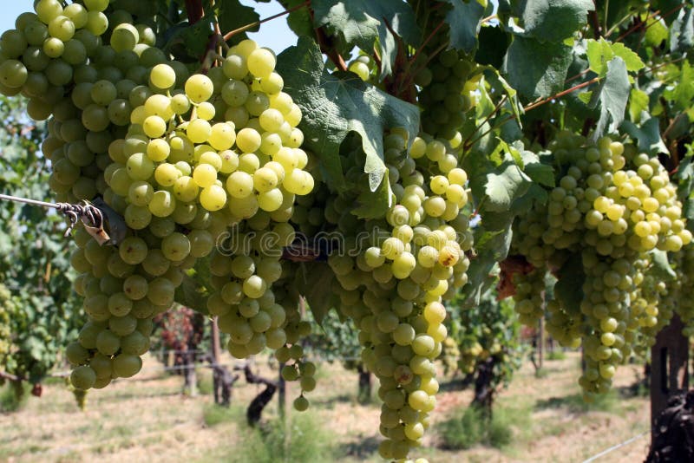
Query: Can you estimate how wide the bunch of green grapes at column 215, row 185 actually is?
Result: around 0.116 m
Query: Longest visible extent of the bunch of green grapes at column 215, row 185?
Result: around 0.165 m
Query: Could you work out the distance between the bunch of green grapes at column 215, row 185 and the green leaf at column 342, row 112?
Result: around 0.131 m
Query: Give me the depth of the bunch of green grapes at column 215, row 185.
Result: around 0.528 m
